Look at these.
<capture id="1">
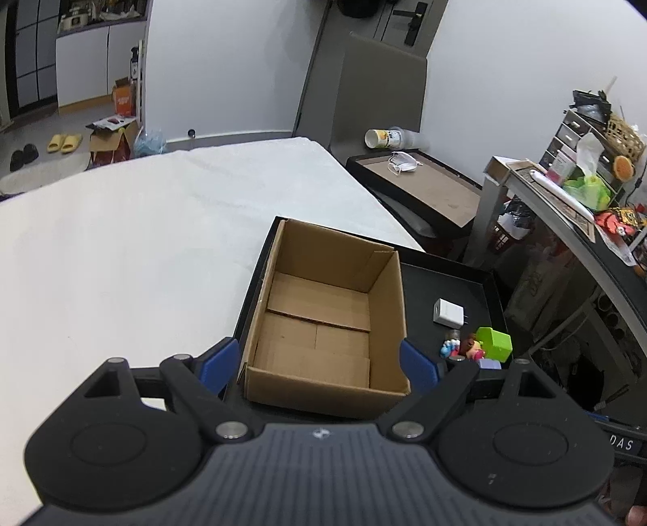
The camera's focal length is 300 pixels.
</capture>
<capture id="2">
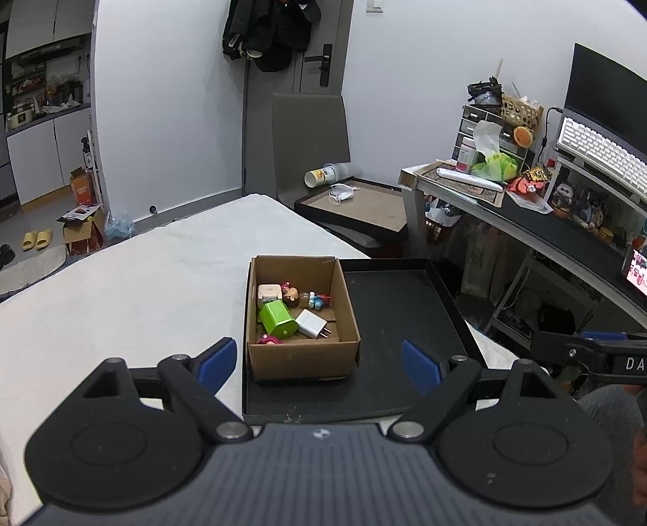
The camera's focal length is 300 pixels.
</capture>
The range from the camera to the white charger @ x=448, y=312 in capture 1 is 44.6 cm.
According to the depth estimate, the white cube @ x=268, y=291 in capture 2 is 53.0 cm from the camera.
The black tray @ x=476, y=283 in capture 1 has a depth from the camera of 53.6 cm.
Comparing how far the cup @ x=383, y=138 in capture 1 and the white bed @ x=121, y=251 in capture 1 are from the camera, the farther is the cup.
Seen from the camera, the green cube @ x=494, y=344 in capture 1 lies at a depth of 38.5 cm.
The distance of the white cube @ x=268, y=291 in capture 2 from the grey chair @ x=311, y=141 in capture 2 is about 80.1 cm.
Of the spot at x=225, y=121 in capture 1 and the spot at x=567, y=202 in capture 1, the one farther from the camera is the spot at x=225, y=121 in capture 1.
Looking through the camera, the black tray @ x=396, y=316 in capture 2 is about 58.9 cm away.
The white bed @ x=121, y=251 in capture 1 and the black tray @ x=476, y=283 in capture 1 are 64.3 cm apart.
